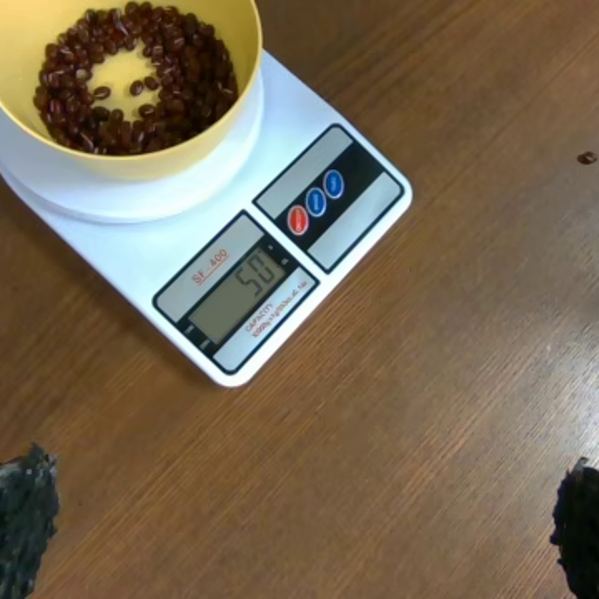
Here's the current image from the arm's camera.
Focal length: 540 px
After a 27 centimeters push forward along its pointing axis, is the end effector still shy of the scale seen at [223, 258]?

nope

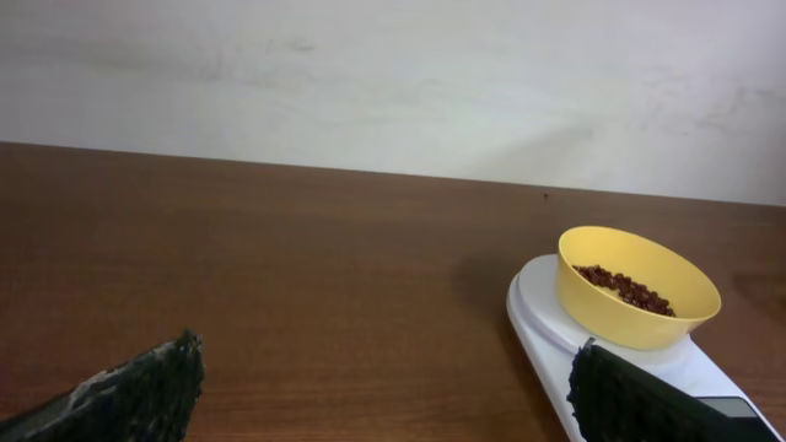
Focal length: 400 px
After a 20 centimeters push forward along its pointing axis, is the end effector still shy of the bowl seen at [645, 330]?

nope

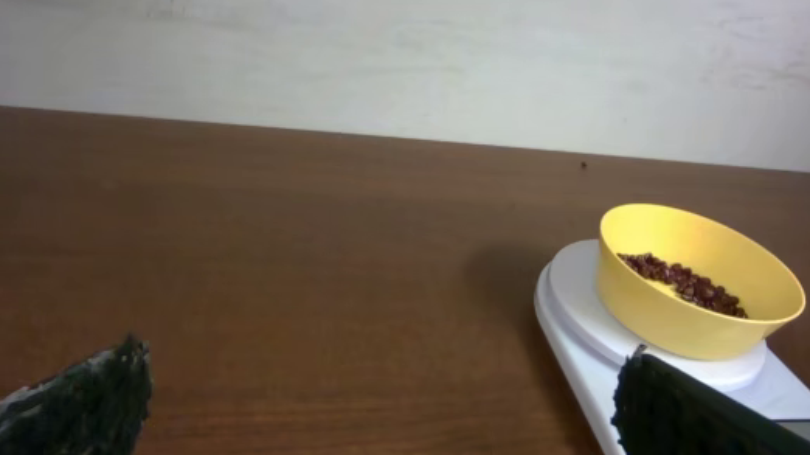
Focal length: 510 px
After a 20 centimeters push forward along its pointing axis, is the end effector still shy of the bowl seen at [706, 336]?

nope

